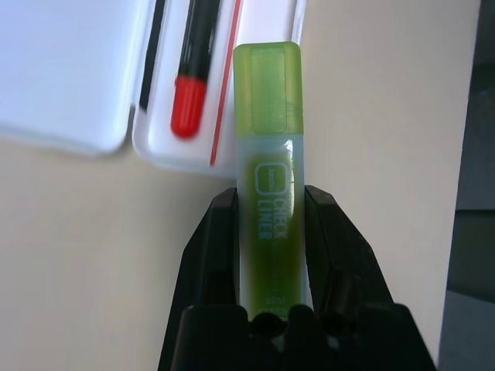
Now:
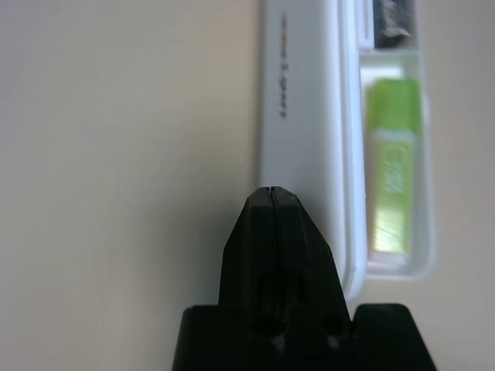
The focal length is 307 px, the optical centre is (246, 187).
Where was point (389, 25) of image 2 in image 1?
out of view
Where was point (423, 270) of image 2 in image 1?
hidden
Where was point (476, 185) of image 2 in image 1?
[338, 112]
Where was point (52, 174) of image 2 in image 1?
out of view
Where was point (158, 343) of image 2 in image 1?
[30, 243]
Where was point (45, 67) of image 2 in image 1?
out of view
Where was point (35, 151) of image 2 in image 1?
out of view
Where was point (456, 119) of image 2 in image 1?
[331, 43]
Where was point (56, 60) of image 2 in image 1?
out of view
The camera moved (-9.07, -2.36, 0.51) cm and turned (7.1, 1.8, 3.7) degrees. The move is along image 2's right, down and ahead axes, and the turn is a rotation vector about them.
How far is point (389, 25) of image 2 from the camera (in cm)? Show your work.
Same point in image 1: out of view, so can't triangulate
Depth by eye: about 20.2 cm
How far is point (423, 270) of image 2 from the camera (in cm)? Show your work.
Same point in image 1: hidden, so can't triangulate
Depth by eye: about 17.4 cm
